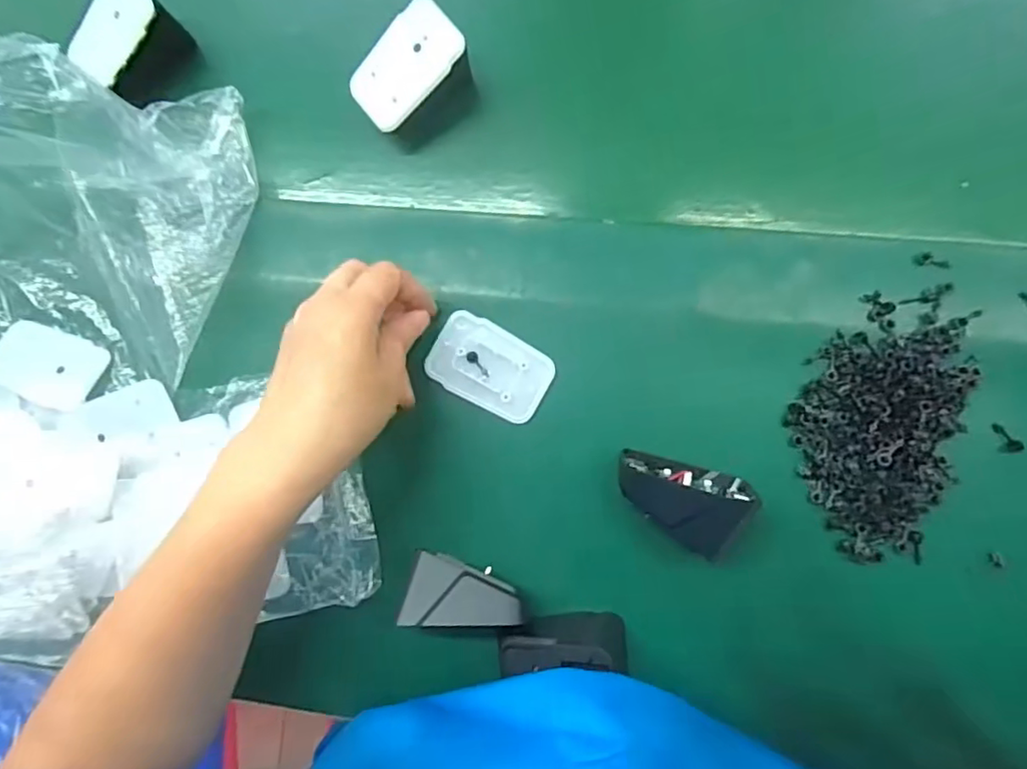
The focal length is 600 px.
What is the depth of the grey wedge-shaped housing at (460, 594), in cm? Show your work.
Edge pixels: (397, 618), (523, 617)
True span ≈ 6.7 cm
Span in pixels = √((523 - 397)² + (618 - 617)²) = 126 px
Distance from the camera = focal length · true span / span in pixels = 600 · 6.7 / 126 = 31.9 cm
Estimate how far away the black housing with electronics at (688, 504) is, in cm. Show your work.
Edge pixels: (623, 449), (735, 536)
True span ≈ 7.5 cm
Span in pixels = √((735 - 623)² + (536 - 449)²) = 142 px
Distance from the camera = focal length · true span / span in pixels = 600 · 7.5 / 142 = 31.7 cm
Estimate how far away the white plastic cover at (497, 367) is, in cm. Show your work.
Edge pixels: (436, 339), (543, 398)
True span ≈ 7.0 cm
Span in pixels = √((543 - 436)² + (398 - 339)²) = 122 px
Distance from the camera = focal length · true span / span in pixels = 600 · 7.0 / 122 = 34.4 cm
